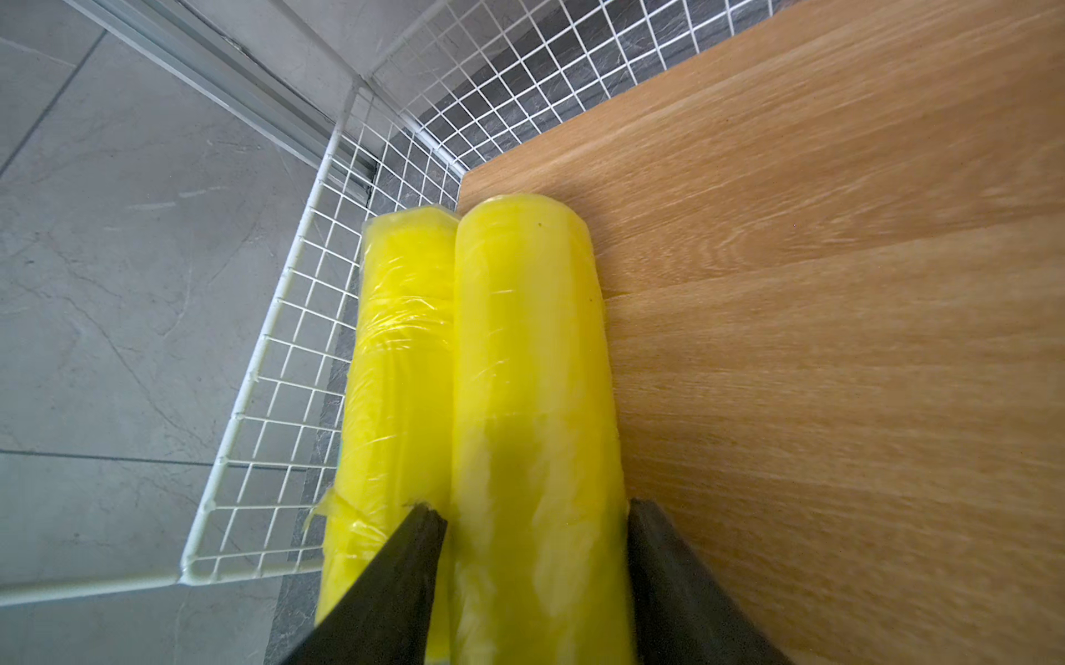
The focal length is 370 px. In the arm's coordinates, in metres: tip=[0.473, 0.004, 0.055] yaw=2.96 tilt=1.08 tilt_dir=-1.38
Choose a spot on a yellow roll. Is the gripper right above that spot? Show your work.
Yellow roll: pixel (530, 373)
Spot straight below the gripper: (531, 528)
Gap right in the image ≈ 0.010 m
Gap up in the image ≈ 0.032 m
Image right, in the arm's axes = (cos(yaw), sin(yaw)) = (cos(2.96), sin(2.96)) = (-0.984, 0.181)
Image up, in the arm's axes = (-sin(yaw), cos(yaw)) = (-0.181, -0.984)
Move = gap right · image right + gap up · image up = 0.010 · (-0.984, 0.181) + 0.032 · (-0.181, -0.984) = (-0.016, -0.030) m
Target = tip + move = (0.473, 0.004) + (-0.016, -0.030) = (0.457, -0.026) m
Distance to move = √((-0.016)² + (-0.030)²) = 0.034 m
Lined up (within 0.02 m)? 0.034 ≥ 0.02, so no
